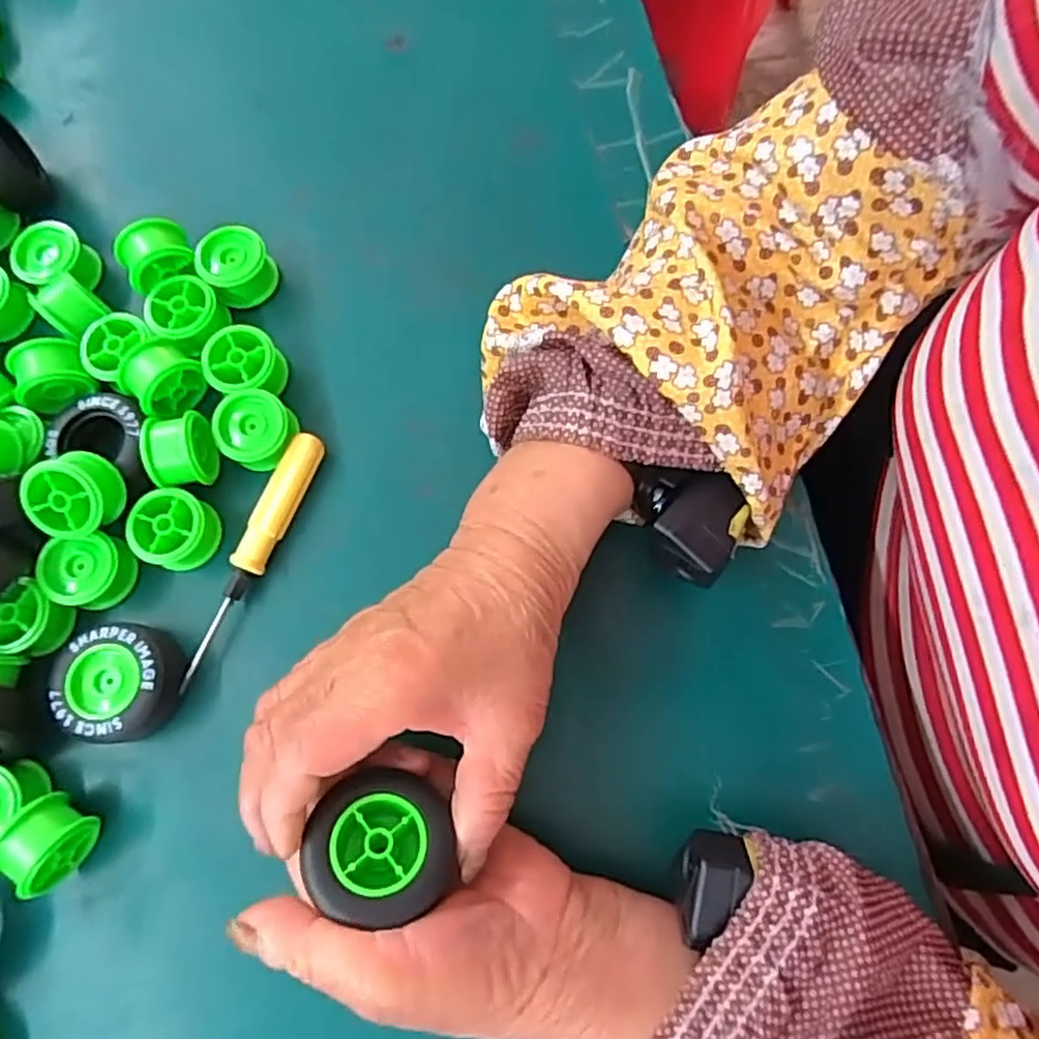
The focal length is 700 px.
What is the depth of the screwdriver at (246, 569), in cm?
31.9
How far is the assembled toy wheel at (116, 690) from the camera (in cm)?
30.3
